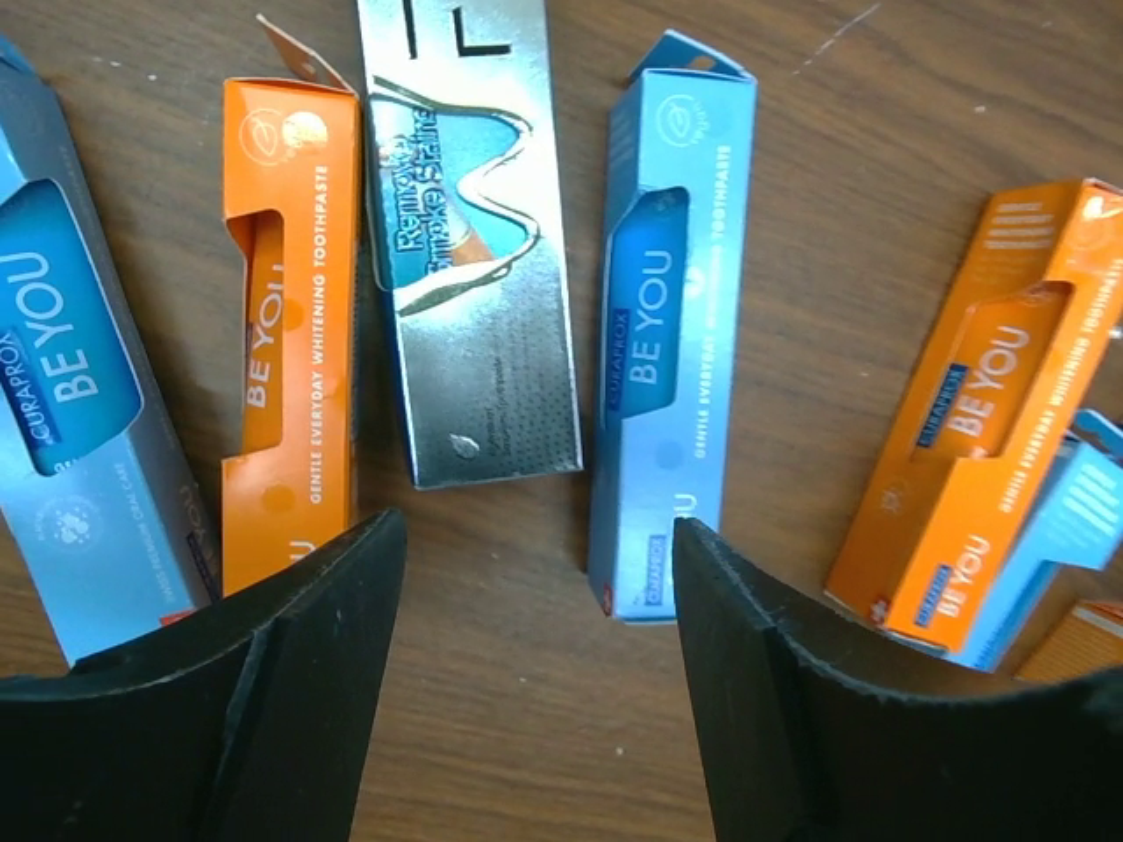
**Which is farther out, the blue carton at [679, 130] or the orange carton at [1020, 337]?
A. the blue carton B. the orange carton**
B

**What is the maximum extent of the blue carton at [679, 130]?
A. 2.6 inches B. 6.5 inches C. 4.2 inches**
B

